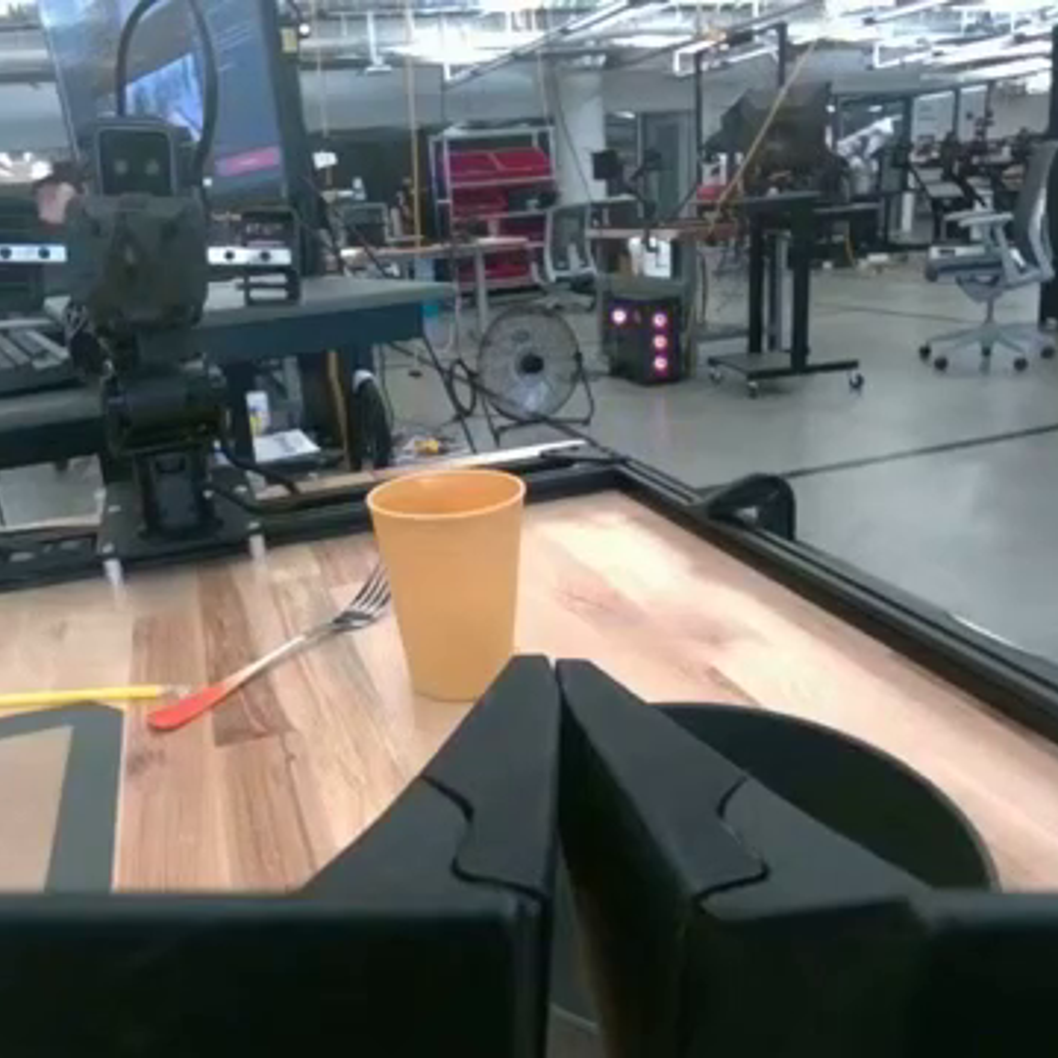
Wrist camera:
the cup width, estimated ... 67 mm
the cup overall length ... 124 mm
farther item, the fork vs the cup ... The fork
